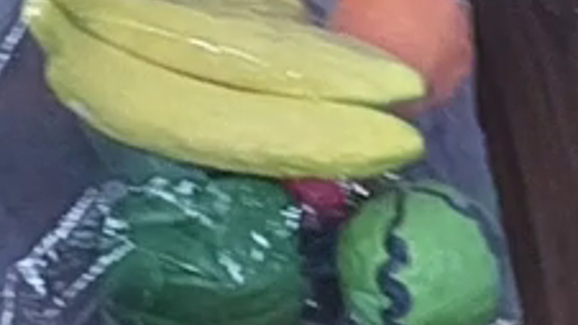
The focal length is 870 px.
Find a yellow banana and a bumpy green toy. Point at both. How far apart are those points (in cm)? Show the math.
Yellow banana: at (157, 111), depth: about 33.1 cm
Bumpy green toy: at (418, 264), depth: about 36.0 cm
Difference in the image plane: about 12.3 cm
Depth difference = 36.0 - 33.1 = 2.9 cm
Total distance = sqrt(difference in the image plane^2 + depth difference^2) = sqrt(12.3^2 + 2.9^2) = 12.6 cm
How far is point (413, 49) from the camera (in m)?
0.382
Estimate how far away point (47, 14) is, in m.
0.320
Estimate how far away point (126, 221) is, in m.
0.332
